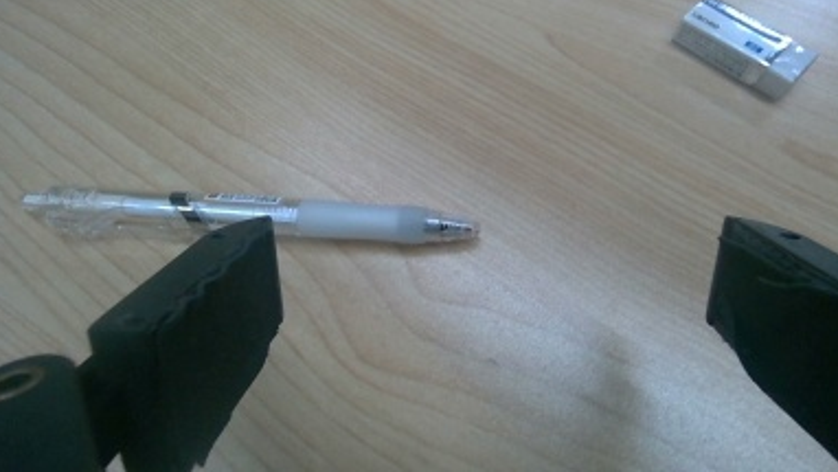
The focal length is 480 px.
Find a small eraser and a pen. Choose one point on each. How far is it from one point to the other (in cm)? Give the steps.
Small eraser: at (727, 38), depth ≈ 16.5 cm
Pen: at (88, 214), depth ≈ 15.1 cm
Offset in the image plane ≈ 22.0 cm
Depth offset = 16.5 - 15.1 = 1.4 cm
Straight-line distance = sqrt(offset in the image plane^2 + depth offset^2) = sqrt(22.0^2 + 1.4^2) = 22.0 cm
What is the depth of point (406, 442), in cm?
12.4
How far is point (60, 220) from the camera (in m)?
0.153
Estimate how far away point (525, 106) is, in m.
0.170
